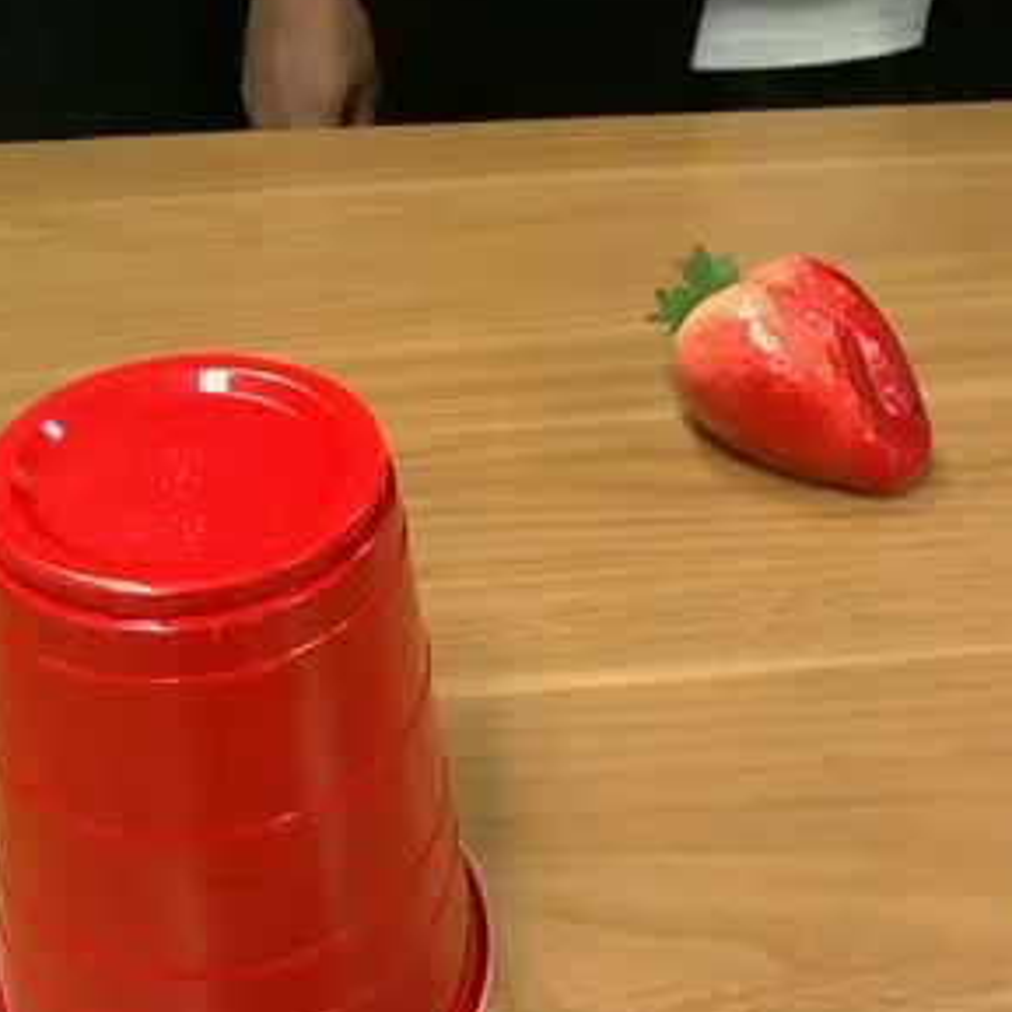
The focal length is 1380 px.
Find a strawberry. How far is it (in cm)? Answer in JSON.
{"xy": [789, 365], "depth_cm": 37.0}
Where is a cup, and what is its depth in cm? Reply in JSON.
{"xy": [239, 957], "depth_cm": 20.0}
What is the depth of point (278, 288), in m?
0.488
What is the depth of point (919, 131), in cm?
61.2
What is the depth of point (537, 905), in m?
0.268
